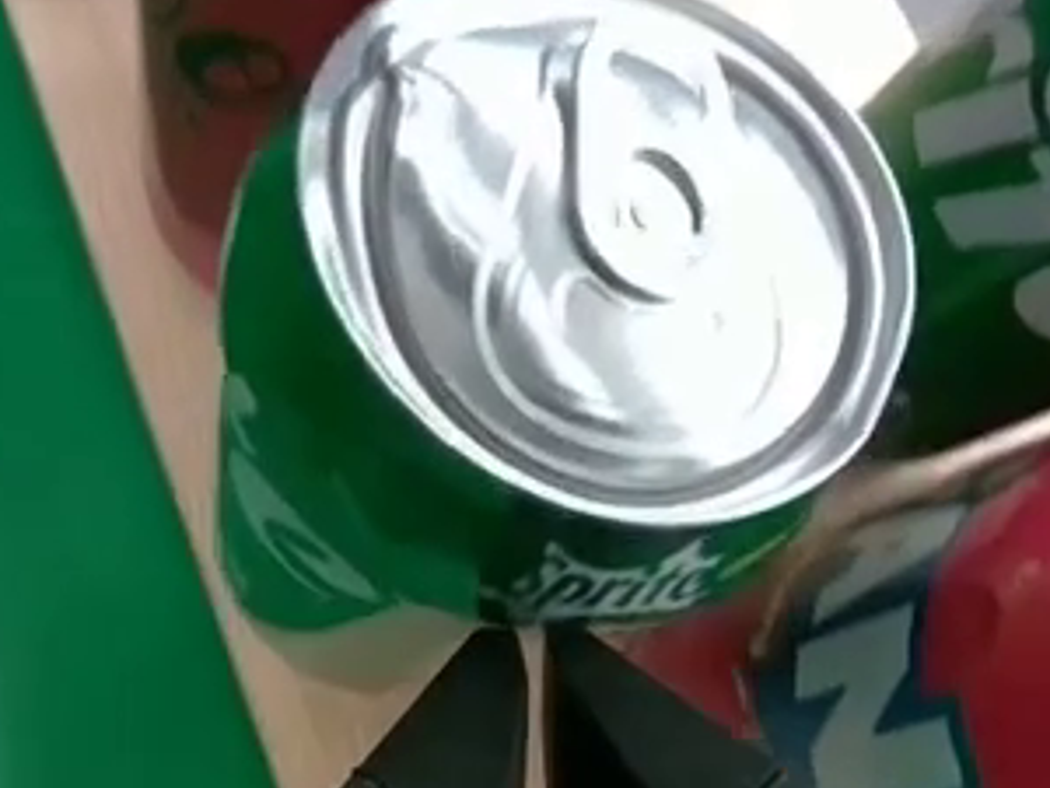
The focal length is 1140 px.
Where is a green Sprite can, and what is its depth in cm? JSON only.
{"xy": [565, 285], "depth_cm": 9.6}
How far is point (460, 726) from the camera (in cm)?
8.2
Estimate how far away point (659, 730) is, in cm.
8.2
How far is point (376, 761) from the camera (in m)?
0.077
